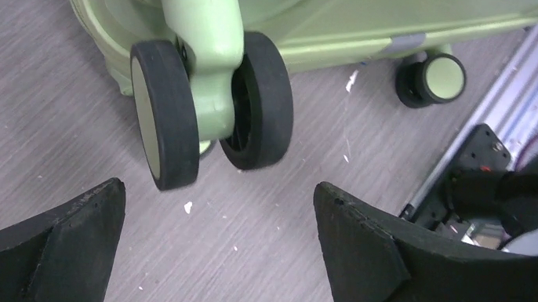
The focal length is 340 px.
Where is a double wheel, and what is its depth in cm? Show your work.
Position in the image: (430, 81)
Edge pixels: (425, 60), (436, 104)
Size in the image = √((436 − 425)² + (104 − 60)²) = 45 px
Actual size ≈ 4.9 cm
Depth = focal length × actual size ÷ size in the image = 340 × 4.9 ÷ 45 = 37.0 cm
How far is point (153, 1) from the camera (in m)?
0.11
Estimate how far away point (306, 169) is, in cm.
36.3
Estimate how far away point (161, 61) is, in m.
0.10
